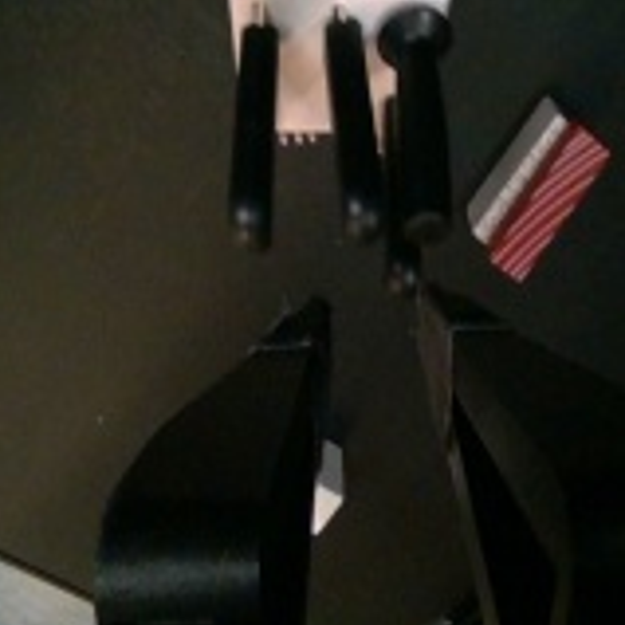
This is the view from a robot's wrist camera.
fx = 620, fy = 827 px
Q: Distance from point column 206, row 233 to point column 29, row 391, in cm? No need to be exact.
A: 16 centimeters
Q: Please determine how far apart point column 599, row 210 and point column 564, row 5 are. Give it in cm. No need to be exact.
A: 11 centimeters
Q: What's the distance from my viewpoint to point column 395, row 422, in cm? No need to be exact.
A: 46 centimeters
